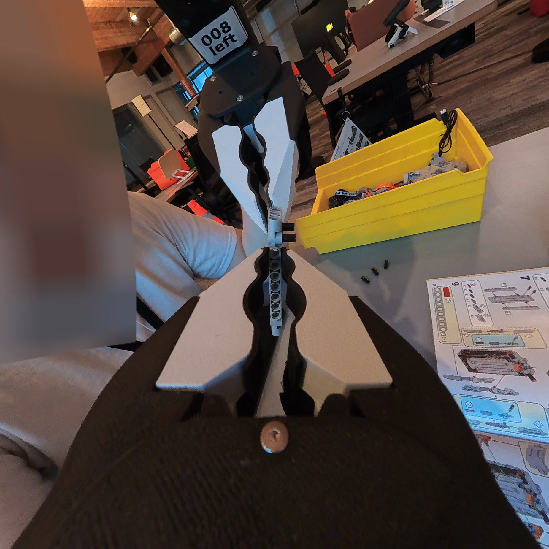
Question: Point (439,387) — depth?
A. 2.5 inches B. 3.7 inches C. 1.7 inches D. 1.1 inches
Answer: A. 2.5 inches

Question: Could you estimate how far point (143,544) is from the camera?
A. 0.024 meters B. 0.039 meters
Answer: B. 0.039 meters

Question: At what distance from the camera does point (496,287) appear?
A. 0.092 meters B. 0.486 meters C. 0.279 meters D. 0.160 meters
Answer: C. 0.279 meters

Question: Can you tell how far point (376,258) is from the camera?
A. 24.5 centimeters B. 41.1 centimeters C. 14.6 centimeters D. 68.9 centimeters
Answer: B. 41.1 centimeters

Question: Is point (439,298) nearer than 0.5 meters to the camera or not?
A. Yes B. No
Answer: A. Yes

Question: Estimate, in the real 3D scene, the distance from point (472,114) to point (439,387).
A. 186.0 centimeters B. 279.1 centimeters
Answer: B. 279.1 centimeters

